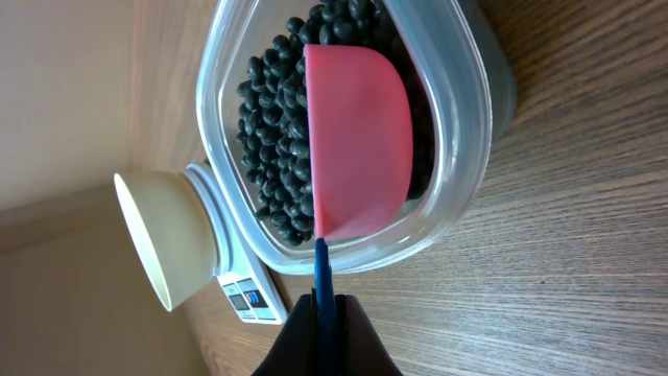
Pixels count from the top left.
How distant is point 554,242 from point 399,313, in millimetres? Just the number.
123
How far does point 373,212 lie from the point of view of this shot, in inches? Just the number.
4.5
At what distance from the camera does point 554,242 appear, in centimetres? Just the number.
14.0
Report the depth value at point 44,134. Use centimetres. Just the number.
66.4
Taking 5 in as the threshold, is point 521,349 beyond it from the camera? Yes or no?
yes
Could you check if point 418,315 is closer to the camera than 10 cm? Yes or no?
no
